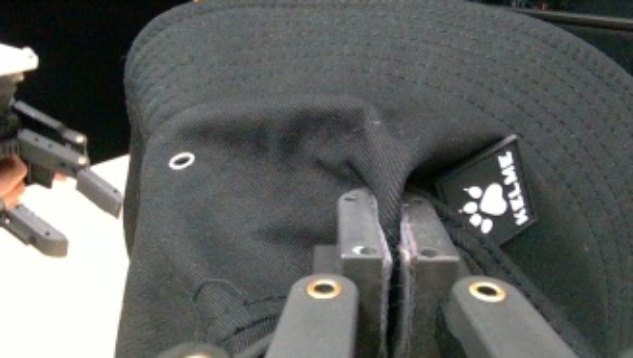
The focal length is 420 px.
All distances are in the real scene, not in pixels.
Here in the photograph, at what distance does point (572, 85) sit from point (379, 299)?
4.52 inches

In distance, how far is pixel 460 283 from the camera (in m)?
0.072

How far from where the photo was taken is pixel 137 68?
0.592 ft

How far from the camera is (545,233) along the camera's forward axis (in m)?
0.119

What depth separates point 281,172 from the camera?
124mm

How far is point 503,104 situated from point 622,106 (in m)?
0.054

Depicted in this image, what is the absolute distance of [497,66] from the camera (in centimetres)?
14.4

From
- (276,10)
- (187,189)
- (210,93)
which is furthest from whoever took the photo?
(276,10)

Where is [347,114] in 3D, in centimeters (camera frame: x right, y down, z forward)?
(1.0, -2.0, 12.8)

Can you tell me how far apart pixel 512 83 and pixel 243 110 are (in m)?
0.090

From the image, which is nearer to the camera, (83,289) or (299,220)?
(299,220)

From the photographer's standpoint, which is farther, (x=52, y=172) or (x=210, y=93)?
(x=52, y=172)

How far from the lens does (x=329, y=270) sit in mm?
85

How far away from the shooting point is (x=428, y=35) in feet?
0.530

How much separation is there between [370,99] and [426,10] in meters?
0.062

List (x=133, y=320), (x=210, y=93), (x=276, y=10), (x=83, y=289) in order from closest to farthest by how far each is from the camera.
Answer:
(x=133, y=320)
(x=210, y=93)
(x=276, y=10)
(x=83, y=289)

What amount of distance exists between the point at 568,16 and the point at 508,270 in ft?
3.881

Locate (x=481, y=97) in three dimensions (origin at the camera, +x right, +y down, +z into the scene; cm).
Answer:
(5.4, -2.7, 13.4)

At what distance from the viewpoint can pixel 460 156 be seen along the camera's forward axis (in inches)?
4.90

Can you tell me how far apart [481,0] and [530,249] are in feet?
4.723

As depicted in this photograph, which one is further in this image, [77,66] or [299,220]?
[77,66]

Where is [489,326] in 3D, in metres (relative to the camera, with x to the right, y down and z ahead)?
(0.026, 0.022, 0.061)

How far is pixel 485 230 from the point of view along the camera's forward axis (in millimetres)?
117
